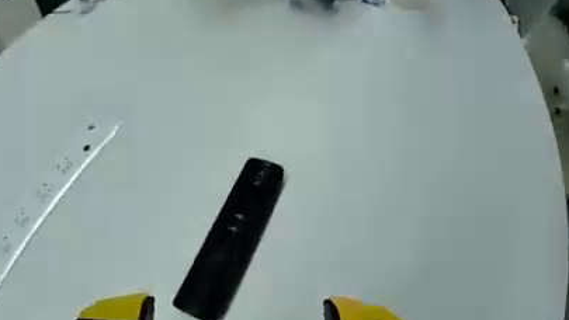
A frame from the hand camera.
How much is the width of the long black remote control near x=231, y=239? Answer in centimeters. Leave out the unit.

4.0

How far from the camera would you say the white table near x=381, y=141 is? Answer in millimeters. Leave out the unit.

289

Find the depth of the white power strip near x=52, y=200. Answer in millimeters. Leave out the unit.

285

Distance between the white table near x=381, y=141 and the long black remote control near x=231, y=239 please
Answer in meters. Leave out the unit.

0.184

